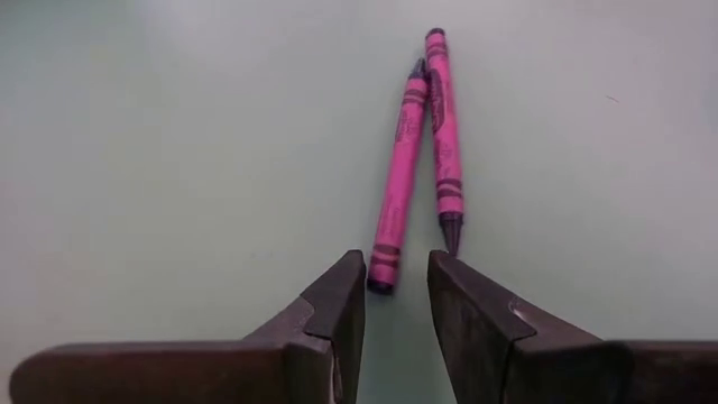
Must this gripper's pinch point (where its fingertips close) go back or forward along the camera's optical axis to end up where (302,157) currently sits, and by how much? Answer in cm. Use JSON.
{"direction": "forward", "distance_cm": 2.2}

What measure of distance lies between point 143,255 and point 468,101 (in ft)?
0.415

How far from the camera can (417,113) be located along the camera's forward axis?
129mm

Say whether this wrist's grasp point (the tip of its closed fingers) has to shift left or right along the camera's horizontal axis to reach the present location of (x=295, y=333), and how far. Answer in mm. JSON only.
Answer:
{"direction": "left", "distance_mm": 21}

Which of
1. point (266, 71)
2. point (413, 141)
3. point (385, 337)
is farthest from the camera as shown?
point (266, 71)

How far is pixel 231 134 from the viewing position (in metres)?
0.138

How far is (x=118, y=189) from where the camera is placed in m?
0.133

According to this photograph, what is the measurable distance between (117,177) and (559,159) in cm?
15.9

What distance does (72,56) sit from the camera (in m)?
0.165

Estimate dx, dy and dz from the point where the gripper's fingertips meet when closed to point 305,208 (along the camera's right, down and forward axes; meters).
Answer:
(-0.029, -0.018, 0.013)

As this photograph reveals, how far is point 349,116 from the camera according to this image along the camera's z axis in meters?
0.137

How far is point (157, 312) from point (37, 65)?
140 mm

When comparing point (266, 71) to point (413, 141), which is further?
point (266, 71)

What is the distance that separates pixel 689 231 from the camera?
10.8cm

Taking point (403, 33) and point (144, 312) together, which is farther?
point (403, 33)

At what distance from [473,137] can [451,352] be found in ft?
0.247

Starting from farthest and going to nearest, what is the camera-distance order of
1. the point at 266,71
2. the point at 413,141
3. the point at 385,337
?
the point at 266,71 > the point at 413,141 > the point at 385,337

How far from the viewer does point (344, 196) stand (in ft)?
0.404

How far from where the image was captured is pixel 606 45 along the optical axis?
5.53 inches

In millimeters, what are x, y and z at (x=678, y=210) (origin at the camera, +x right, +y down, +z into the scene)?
(98, 2, 111)

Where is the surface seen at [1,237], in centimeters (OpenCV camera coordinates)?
(-12.9, 1.1, 12.8)

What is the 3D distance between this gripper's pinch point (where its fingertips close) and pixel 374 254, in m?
0.008

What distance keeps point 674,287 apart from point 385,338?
83 mm

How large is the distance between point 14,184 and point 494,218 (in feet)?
0.582

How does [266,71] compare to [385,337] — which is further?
[266,71]

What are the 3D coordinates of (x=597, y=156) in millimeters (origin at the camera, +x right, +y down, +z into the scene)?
(79, -16, 121)

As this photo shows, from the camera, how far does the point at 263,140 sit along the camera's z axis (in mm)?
136
